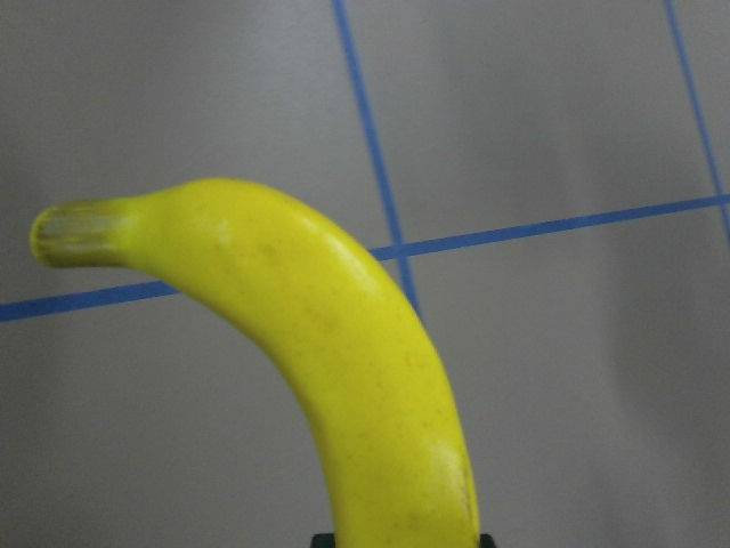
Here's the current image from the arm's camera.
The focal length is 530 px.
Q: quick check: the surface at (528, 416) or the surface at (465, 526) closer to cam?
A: the surface at (465, 526)
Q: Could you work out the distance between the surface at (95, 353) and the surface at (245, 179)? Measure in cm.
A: roughly 15 centimeters
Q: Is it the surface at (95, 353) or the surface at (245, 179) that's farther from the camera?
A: the surface at (245, 179)
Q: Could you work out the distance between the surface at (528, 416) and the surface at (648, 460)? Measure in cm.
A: roughly 16 centimeters
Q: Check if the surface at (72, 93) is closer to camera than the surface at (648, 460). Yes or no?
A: yes
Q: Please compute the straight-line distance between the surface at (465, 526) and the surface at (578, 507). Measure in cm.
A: roughly 40 centimeters
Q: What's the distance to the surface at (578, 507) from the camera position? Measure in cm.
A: roughly 47 centimeters
